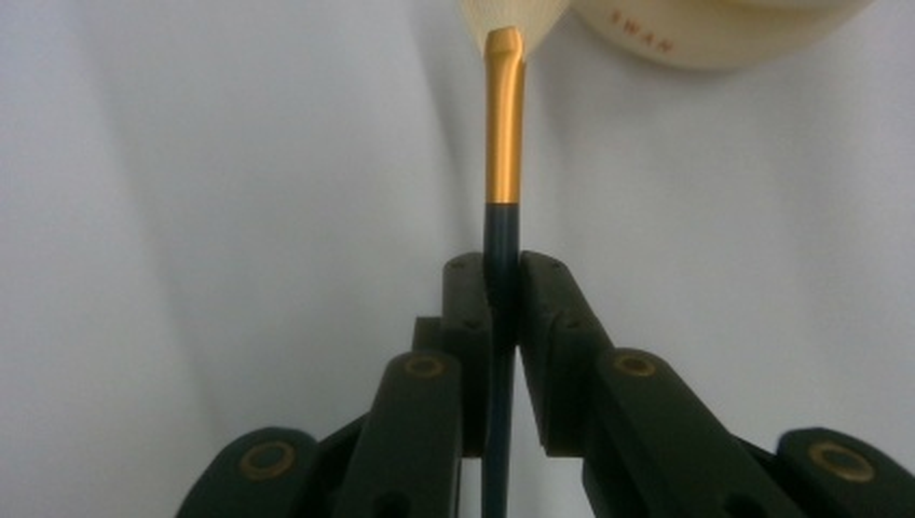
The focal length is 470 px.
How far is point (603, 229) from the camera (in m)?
0.135
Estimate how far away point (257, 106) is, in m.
0.131
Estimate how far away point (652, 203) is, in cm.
13.5
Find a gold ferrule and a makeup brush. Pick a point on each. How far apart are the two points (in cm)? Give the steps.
Gold ferrule: at (503, 55), depth ≈ 8.0 cm
Makeup brush: at (510, 24), depth ≈ 7.9 cm
Gap across the image ≈ 0.5 cm
Depth gap = 8.0 - 7.9 = 0.1 cm
Straight-line distance = √(gap across the image² + depth gap²) = √(0.5² + 0.1²) = 0.5 cm
